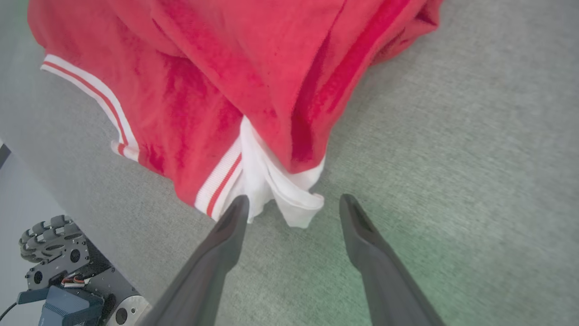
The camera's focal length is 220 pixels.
[request] What's the distance from my viewpoint to the spot at (59, 70), in centimetres? Return JSON.
[reply] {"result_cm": 17.6}
[request] what is the distance from camera to the spot at (65, 119) minus the distance to the spot at (103, 81)
Report lengths in centimetres. Return JSON.
[reply] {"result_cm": 3.8}
[request] Need the farther of the spot at (110, 139) and the spot at (393, 230) from the camera. Return JSON.
[reply] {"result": "spot at (110, 139)"}
[request] Compare the spot at (132, 230) with the spot at (337, 93): which one is closer to the camera? Return JSON.
[reply] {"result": "spot at (337, 93)"}
[request] how far is it the spot at (132, 230) to the spot at (65, 119)
Report lengths in centimetres. Return JSON.
[reply] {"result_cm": 14.0}
[request] How much is the distance from the spot at (103, 81) to the spot at (59, 70), in centimetres? Return JSON.
[reply] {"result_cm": 5.1}
[request] Next, the distance between the spot at (393, 230) and the spot at (337, 93). Report lengths in centimetres. Return JSON.
[reply] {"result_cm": 7.8}
